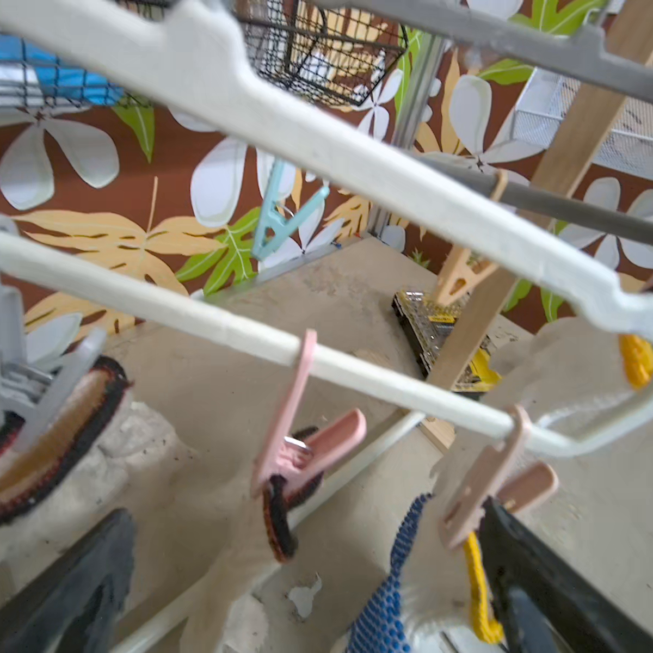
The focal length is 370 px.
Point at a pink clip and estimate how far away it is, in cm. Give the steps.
Position in the image: (534, 486)
Edges: (470, 468), (527, 508)
Size in the image = √((527 - 470)² + (508 - 468)²) = 70 px
True size ≈ 2.8 cm
Depth = focal length · true size / size in the image = 370 · 2.8 / 70 = 14.8 cm
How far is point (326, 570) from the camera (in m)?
0.311
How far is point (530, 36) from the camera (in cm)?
16.1
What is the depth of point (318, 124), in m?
0.077
